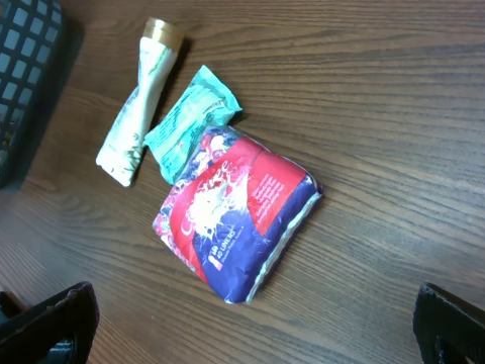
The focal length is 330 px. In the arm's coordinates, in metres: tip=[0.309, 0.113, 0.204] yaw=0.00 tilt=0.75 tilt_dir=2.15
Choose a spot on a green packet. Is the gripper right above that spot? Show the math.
Green packet: pixel (206, 106)
Where the gripper would land: (368, 261)
Error right in the image ≈ -0.156 m
Error up in the image ≈ 0.160 m
Image right, in the arm's axes = (cos(yaw), sin(yaw)) = (cos(0.00), sin(0.00)) = (1.000, 0.000)
Image up, in the arm's axes = (-sin(yaw), cos(yaw)) = (0.000, 1.000)
Move = error right * image right + error up * image up = -0.156 * (1.000, 0.000) + 0.160 * (0.000, 1.000) = (-0.156, 0.160) m
Goal = tip + move = (0.309, 0.113) + (-0.156, 0.160) = (0.153, 0.273) m
Distance to move = sqrt((-0.156)^2 + 0.160^2) = 0.223 m
Lined up (within 0.02 m)? 0.223 >= 0.02, so no
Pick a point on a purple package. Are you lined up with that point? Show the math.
Purple package: pixel (244, 196)
Where the gripper would land: (368, 261)
Error right in the image ≈ -0.093 m
Error up in the image ≈ 0.055 m
Image right, in the arm's axes = (cos(yaw), sin(yaw)) = (cos(0.00), sin(0.00)) = (1.000, 0.000)
Image up, in the arm's axes = (-sin(yaw), cos(yaw)) = (0.000, 1.000)
Move = error right * image right + error up * image up = -0.093 * (1.000, 0.000) + 0.055 * (0.000, 1.000) = (-0.093, 0.055) m
Goal = tip + move = (0.309, 0.113) + (-0.093, 0.055) = (0.216, 0.168) m
Distance to move = sqrt((-0.093)^2 + 0.055^2) = 0.108 m
Lined up (within 0.02 m)? 0.108 >= 0.02, so no
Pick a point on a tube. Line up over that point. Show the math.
Tube: pixel (161, 41)
Where the gripper would land: (368, 261)
Error right in the image ≈ -0.225 m
Error up in the image ≈ 0.256 m
Image right, in the arm's axes = (cos(yaw), sin(yaw)) = (cos(0.00), sin(0.00)) = (1.000, 0.000)
Image up, in the arm's axes = (-sin(yaw), cos(yaw)) = (0.000, 1.000)
Move = error right * image right + error up * image up = -0.225 * (1.000, 0.000) + 0.256 * (0.000, 1.000) = (-0.225, 0.256) m
Goal = tip + move = (0.309, 0.113) + (-0.225, 0.256) = (0.084, 0.369) m
Distance to move = sqrt((-0.225)^2 + 0.256^2) = 0.341 m
Lined up before the move (within 0.02 m)? 0.341 >= 0.02, so no
